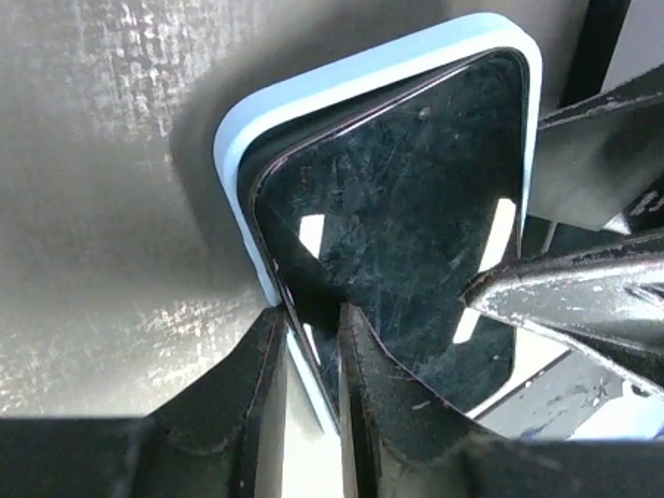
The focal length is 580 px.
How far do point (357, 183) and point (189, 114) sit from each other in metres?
0.04

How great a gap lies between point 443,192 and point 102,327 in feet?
0.28

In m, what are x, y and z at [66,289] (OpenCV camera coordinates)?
(-0.055, 0.008, 0.116)

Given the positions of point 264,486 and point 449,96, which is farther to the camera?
point 449,96

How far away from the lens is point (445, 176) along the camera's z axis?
0.14m

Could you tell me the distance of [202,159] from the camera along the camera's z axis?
122mm

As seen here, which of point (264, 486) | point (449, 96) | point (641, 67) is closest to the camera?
point (264, 486)

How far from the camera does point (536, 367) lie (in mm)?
337

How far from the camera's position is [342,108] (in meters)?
0.12

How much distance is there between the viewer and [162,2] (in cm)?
10.0

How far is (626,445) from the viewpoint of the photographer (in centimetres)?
3.4

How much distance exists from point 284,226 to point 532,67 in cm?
6.4

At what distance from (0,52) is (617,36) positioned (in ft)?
0.58

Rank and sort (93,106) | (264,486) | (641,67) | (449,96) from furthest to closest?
(641,67) → (449,96) → (93,106) → (264,486)

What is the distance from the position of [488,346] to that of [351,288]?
69mm

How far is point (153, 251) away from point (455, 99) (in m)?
0.07

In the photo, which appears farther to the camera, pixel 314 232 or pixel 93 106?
pixel 314 232

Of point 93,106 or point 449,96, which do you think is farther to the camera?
point 449,96

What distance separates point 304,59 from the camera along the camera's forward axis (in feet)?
0.41

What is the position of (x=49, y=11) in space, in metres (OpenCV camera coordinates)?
(-0.045, -0.038, 0.089)

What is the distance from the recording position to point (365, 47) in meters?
0.14

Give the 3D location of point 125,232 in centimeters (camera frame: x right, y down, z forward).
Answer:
(-4.3, -0.4, 11.8)

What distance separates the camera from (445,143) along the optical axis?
0.13 metres
